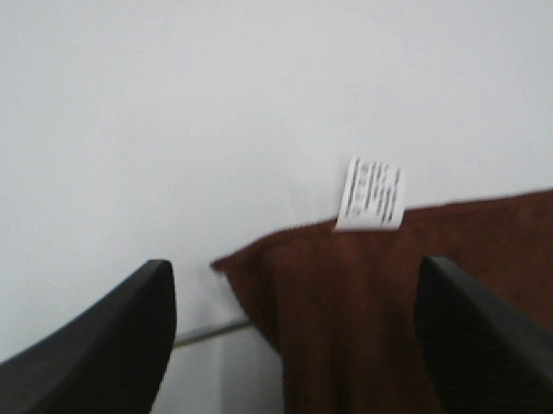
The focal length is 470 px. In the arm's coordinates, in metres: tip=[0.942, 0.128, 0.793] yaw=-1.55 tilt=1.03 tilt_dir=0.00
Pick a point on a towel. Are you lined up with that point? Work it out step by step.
Towel: pixel (327, 294)
Where the gripper would land if it went straight down: (282, 364)
Error right in the picture ~ 0.017 m
Error up in the picture ~ 0.027 m
Picture right, in the arm's axes = (cos(yaw), sin(yaw)) = (cos(-1.55), sin(-1.55)) = (0.021, -1.000)
Picture up, in the arm's axes = (-sin(yaw), cos(yaw)) = (1.000, 0.021)
Move = error right * picture right + error up * picture up = 0.017 * (0.021, -1.000) + 0.027 * (1.000, 0.021) = (0.027, -0.016) m
New position = tip + move = (0.942, 0.128) + (0.027, -0.016) = (0.969, 0.112) m
Distance to move = sqrt(0.027**2 + (-0.016)**2) = 0.031 m
Lined up (within 0.02 m)? 0.031 >= 0.02, so no
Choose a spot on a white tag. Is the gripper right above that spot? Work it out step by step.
White tag: pixel (374, 193)
Where the gripper would land if it went straight down: (282, 364)
Error right in the picture ~ 0.036 m
Error up in the picture ~ 0.067 m
Picture right, in the arm's axes = (cos(yaw), sin(yaw)) = (cos(-1.55), sin(-1.55)) = (0.021, -1.000)
Picture up, in the arm's axes = (-sin(yaw), cos(yaw)) = (1.000, 0.021)
Move = error right * picture right + error up * picture up = 0.036 * (0.021, -1.000) + 0.067 * (1.000, 0.021) = (0.068, -0.035) m
New position = tip + move = (0.942, 0.128) + (0.068, -0.035) = (1.010, 0.093) m
Distance to move = sqrt(0.068**2 + (-0.035)**2) = 0.076 m
Lined up (within 0.02 m)? 0.076 >= 0.02, so no
